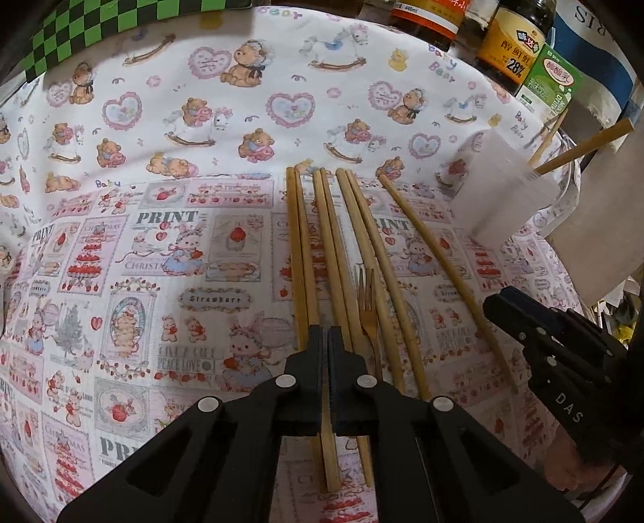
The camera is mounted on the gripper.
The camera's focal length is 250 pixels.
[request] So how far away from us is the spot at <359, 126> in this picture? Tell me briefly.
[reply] Its depth is about 180 mm.
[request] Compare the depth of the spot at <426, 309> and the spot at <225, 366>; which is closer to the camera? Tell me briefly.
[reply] the spot at <225, 366>
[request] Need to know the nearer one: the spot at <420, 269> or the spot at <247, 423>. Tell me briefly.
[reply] the spot at <247, 423>
